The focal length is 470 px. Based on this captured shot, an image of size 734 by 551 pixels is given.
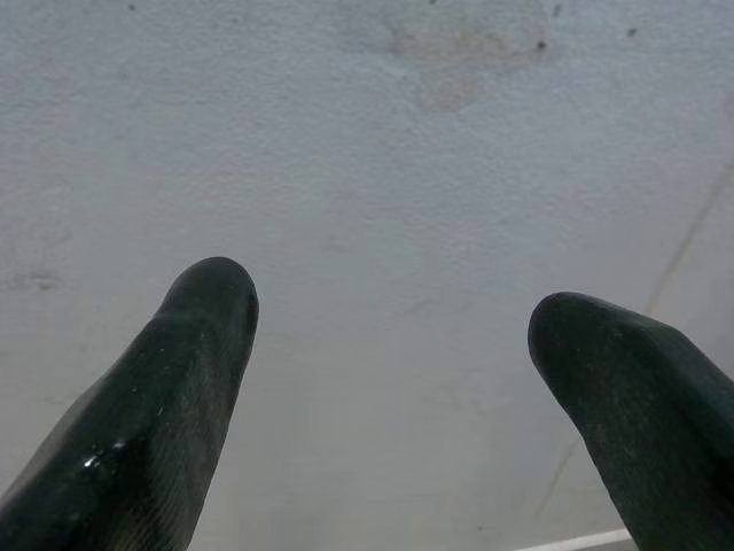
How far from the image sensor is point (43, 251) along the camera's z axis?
0.925 feet

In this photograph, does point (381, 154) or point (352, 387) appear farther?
point (352, 387)

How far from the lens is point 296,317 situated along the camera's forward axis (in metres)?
0.351

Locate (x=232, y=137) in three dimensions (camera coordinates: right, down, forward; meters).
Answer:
(-0.077, -0.078, 0.263)

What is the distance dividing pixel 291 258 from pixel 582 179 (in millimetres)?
209

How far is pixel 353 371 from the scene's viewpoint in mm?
398

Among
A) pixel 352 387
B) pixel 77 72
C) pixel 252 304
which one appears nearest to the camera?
pixel 252 304

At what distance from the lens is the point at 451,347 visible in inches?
15.90

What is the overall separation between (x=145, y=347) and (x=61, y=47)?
0.741 feet

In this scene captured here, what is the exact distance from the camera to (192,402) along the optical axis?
0.067 metres

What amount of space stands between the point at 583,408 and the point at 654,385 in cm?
2.1

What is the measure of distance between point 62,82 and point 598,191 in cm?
33.4

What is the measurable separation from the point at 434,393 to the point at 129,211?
0.974 feet

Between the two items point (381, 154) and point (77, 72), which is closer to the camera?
point (77, 72)

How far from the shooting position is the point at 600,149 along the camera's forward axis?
1.028ft

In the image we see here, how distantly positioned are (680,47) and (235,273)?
315 millimetres

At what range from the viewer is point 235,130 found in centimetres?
26.1

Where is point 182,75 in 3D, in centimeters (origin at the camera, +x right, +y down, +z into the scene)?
(-9.5, -10.3, 23.9)

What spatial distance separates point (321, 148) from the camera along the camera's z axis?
0.908 ft

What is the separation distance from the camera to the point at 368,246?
325mm

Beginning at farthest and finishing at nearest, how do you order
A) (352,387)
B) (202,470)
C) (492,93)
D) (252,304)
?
(352,387) > (492,93) > (252,304) > (202,470)

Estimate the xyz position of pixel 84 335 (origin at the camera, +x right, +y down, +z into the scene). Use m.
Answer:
(-0.198, 0.042, 0.325)

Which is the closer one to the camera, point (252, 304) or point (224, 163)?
point (252, 304)
